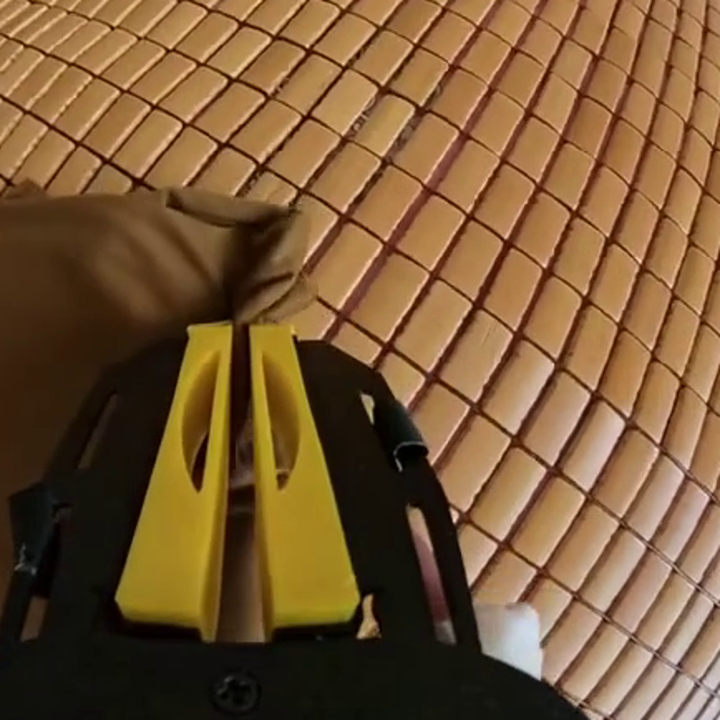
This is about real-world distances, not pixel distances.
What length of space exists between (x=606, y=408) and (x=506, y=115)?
0.14 meters

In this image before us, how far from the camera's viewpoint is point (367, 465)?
83mm

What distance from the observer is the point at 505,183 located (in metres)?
0.20

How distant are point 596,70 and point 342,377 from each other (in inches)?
9.70

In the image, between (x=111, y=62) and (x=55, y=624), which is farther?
(x=111, y=62)

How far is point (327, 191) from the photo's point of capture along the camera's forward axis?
0.19m

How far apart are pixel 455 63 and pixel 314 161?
9.7 centimetres

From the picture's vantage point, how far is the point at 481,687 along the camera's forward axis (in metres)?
0.05

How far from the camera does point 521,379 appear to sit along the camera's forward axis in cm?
18.7

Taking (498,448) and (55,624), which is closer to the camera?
(55,624)

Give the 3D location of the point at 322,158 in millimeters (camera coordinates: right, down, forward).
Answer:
(-13, -86, 189)

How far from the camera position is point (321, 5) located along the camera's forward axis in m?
0.20

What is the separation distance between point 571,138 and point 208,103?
0.18 meters

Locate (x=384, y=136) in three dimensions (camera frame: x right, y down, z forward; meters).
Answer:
(0.014, -0.098, 0.195)

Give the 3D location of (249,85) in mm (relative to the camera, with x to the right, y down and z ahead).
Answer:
(-47, -130, 191)

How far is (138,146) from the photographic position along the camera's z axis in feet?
0.59

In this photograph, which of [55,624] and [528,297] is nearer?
[55,624]

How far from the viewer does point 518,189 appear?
0.20 m

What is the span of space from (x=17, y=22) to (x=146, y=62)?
0.12 m

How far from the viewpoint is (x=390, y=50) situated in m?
0.20

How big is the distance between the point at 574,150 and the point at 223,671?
0.808 ft
